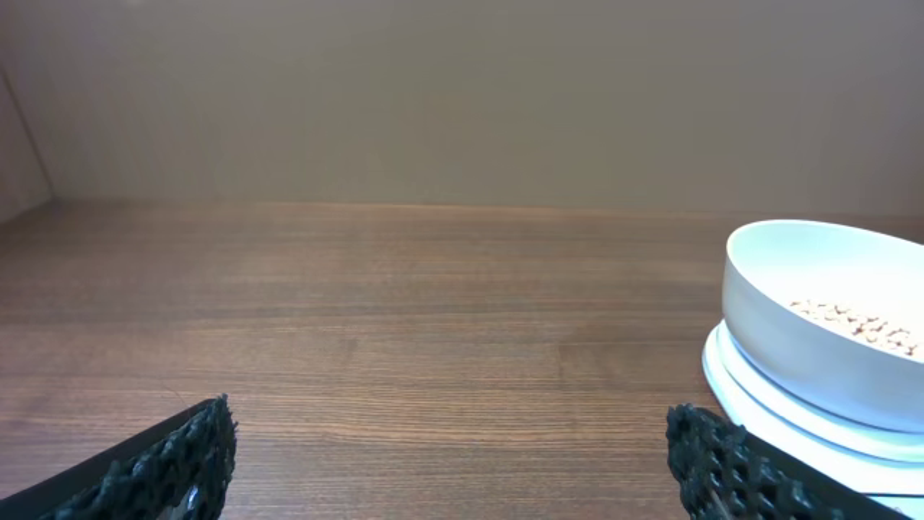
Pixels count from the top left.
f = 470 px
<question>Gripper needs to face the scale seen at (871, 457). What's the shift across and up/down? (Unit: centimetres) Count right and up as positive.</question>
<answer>(23.3, -14.5)</answer>
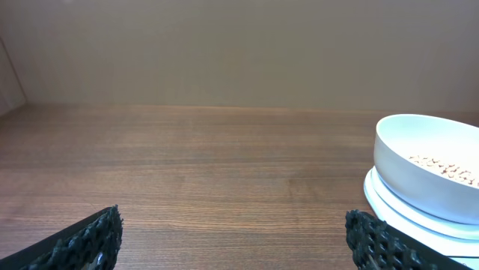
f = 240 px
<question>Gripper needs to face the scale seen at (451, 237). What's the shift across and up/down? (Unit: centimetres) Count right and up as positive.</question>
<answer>(23.1, -14.3)</answer>
